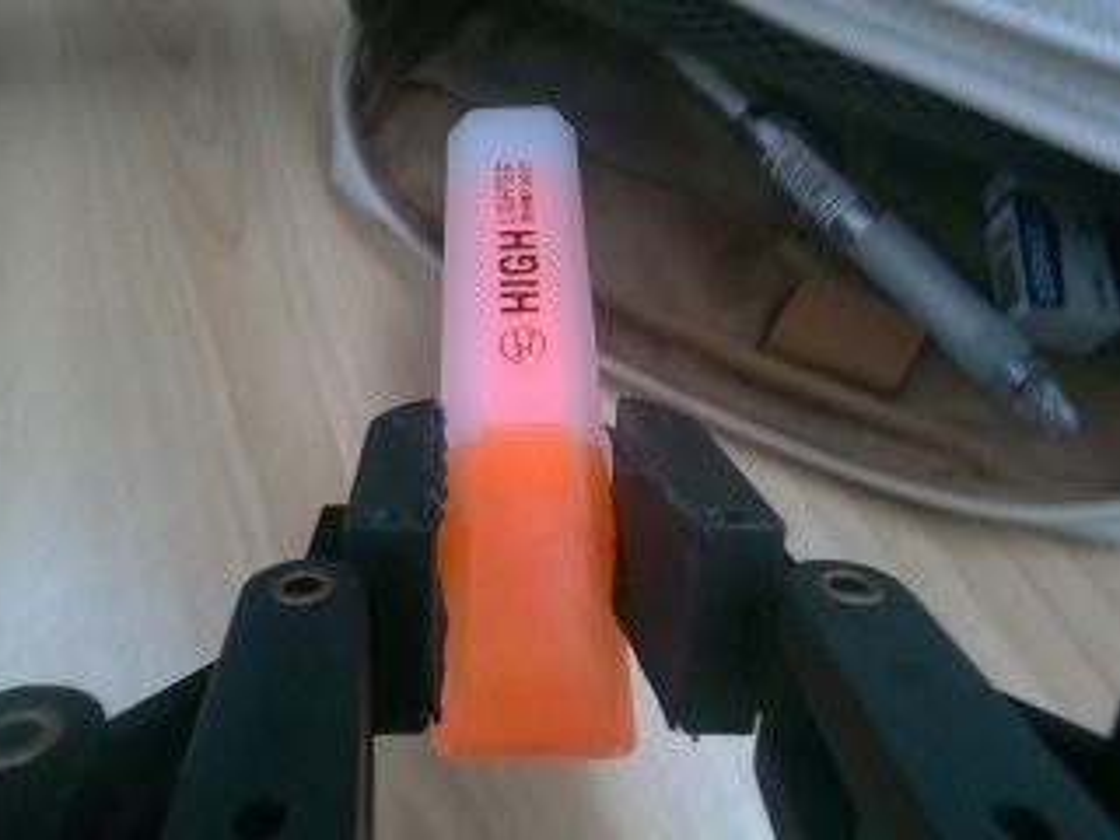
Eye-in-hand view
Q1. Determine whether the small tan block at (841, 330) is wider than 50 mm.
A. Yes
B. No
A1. B. No

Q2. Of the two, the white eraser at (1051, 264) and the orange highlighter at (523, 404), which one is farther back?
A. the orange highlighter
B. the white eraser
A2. B. the white eraser

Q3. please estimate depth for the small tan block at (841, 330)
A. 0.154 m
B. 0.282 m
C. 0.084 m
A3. A. 0.154 m

